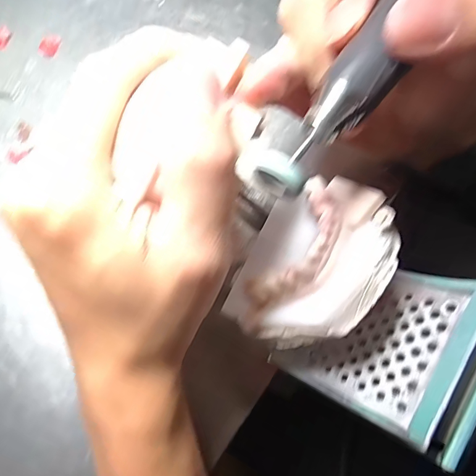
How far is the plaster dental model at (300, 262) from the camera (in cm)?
16.2
